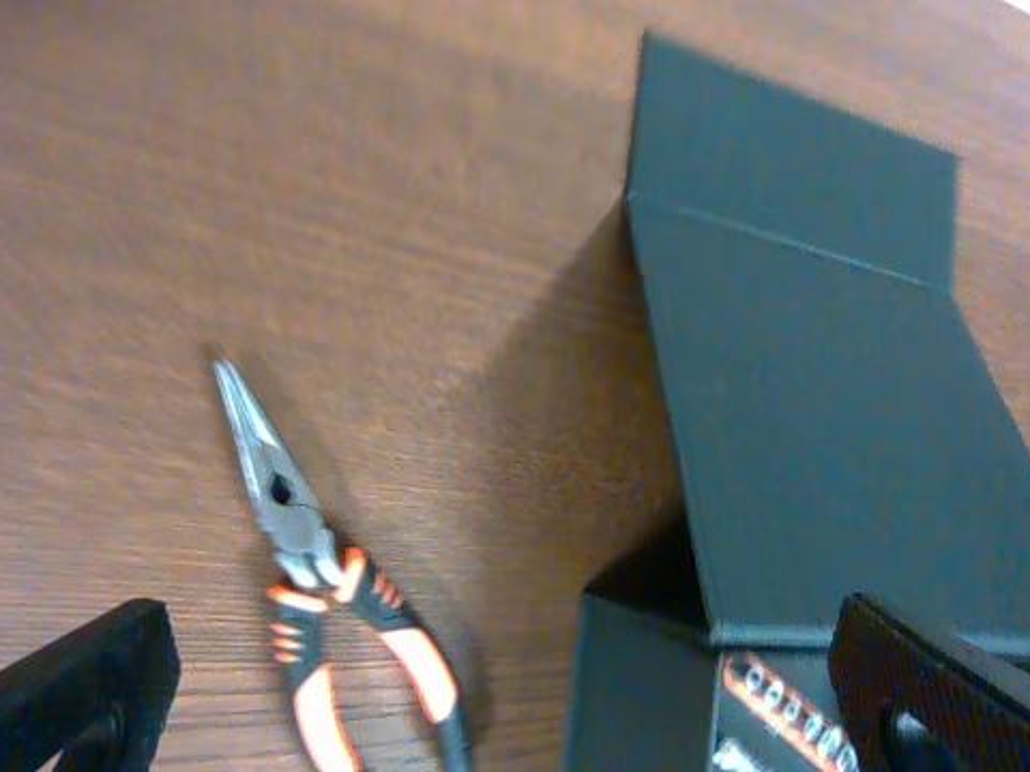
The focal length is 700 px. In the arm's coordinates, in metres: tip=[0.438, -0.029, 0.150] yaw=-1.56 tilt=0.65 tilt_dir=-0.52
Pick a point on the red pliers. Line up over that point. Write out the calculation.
Red pliers: at (327, 580)
Going straight down, the gripper lands at: (339, 520)
Error right in the image ≈ -0.005 m
Error up in the image ≈ -0.018 m
Image right, in the arm's axes = (cos(yaw), sin(yaw)) = (cos(-1.56), sin(-1.56)) = (0.011, -1.000)
Image up, in the arm's axes = (-sin(yaw), cos(yaw)) = (1.000, 0.011)
Move = error right * image right + error up * image up = -0.005 * (0.011, -1.000) + (-0.018) * (1.000, 0.011) = (-0.018, 0.005) m
New position = tip + move = (0.438, -0.029) + (-0.018, 0.005) = (0.420, -0.024) m
Length of the move = sqrt((-0.018)^2 + 0.005^2) = 0.019 m
Lined up to begin with (within 0.02 m)? 0.019 < 0.02, so yes
